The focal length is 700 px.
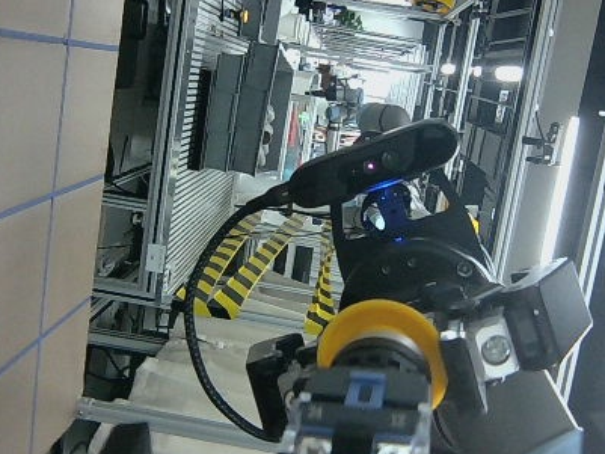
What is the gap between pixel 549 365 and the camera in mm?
294

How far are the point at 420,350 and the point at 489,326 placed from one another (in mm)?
34

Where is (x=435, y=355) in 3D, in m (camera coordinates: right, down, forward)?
(0.051, 0.049, 0.272)

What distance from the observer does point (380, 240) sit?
1.198 ft

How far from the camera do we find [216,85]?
1.972 metres

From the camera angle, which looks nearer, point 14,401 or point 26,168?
point 26,168

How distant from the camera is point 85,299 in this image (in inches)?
50.84

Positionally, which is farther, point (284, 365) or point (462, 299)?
point (284, 365)

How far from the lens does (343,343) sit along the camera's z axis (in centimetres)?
27.8

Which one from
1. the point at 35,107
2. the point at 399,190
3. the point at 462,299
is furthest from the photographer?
the point at 35,107

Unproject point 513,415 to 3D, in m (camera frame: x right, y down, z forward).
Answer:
(0.091, 0.081, 0.305)

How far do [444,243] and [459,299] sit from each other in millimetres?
61

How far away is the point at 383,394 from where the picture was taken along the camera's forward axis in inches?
8.72

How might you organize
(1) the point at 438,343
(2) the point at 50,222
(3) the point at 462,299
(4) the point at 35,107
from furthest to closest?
(2) the point at 50,222 > (4) the point at 35,107 > (3) the point at 462,299 > (1) the point at 438,343

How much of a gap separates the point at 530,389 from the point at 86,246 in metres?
1.057

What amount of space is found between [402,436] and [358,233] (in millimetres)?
169

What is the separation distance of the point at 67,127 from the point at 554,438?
3.018ft

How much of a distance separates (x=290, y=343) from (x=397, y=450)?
0.184 meters

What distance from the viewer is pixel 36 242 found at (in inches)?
40.94

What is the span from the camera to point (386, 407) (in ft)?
0.714

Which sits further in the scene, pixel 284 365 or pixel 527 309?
pixel 284 365

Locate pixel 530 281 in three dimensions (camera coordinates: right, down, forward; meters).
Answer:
(0.099, 0.024, 0.305)

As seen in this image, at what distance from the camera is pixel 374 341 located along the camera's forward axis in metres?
0.267
